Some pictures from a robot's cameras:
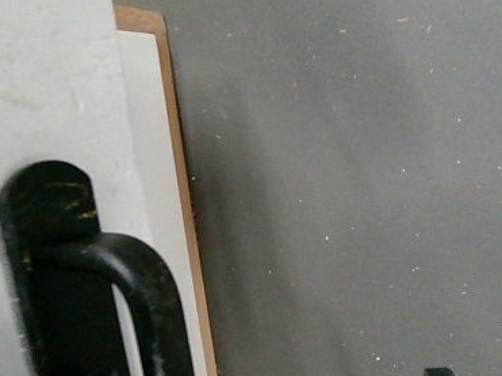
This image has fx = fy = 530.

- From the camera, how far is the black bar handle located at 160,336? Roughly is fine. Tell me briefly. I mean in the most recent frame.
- About 11 cm from the camera.
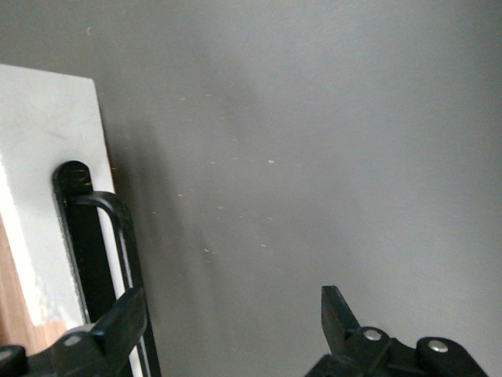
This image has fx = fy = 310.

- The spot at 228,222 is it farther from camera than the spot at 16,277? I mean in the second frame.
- yes
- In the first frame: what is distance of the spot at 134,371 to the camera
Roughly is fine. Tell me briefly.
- 14 cm.
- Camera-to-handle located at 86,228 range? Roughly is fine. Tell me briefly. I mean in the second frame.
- Looks like 19 cm.
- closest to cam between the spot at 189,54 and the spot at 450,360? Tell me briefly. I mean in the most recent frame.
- The spot at 450,360 is closer.
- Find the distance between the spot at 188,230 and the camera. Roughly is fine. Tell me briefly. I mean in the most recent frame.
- The spot at 188,230 sits about 36 cm away.
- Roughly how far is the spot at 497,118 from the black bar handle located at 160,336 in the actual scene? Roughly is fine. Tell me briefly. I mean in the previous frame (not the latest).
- My estimate is 19 cm.
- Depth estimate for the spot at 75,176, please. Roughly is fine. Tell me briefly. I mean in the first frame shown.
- Its depth is about 13 cm.
